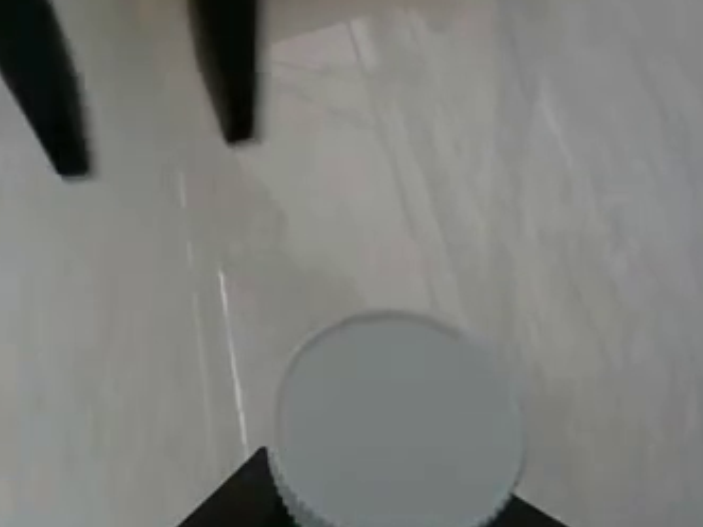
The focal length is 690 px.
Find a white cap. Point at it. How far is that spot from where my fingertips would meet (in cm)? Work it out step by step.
Where the fingertips would meet: at (358, 480), depth ≈ 11.0 cm
White cap: at (400, 447), depth ≈ 7.6 cm
Ahead = object depth - fingertip depth = 7.6 - 11.0 = -3.4 cm
Right of the fingertips ≈ 0.2 cm
Down from the fingertips ≈ -0.9 cm
Straight-line distance = sqrt(ahead^2 + right^2 + down^2) = sqrt((-3.4)^2 + 0.2^2 + (-0.9)^2) = 3.5 cm
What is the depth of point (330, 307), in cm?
27.5
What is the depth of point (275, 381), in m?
0.267
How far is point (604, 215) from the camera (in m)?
0.268
